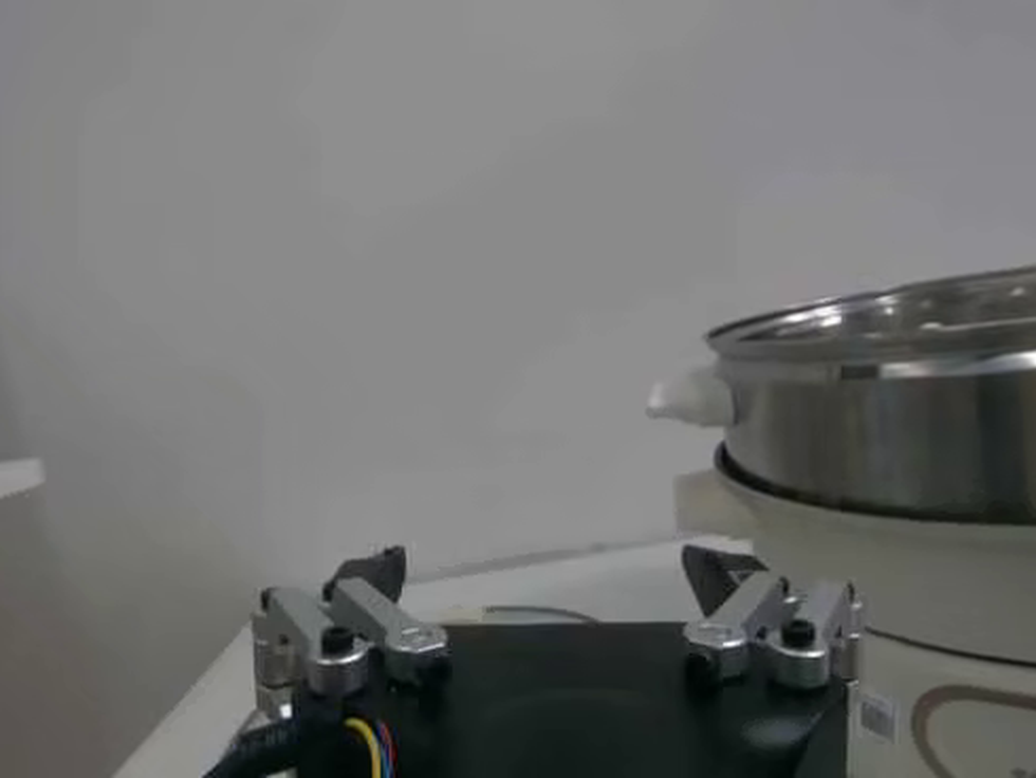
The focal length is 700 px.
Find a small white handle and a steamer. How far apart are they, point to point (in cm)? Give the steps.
Small white handle: at (690, 396), depth ≈ 36.1 cm
Steamer: at (958, 402), depth ≈ 24.9 cm
Difference in the image plane ≈ 6.7 cm
Depth difference = 36.1 − 24.9 = 11.2 cm
Total distance = √(difference in the image plane² + depth difference²) = √(6.7² + 11.2²) = 13.1 cm
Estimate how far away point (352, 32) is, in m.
0.632
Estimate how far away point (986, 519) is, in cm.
24.9
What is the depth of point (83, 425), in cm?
68.5
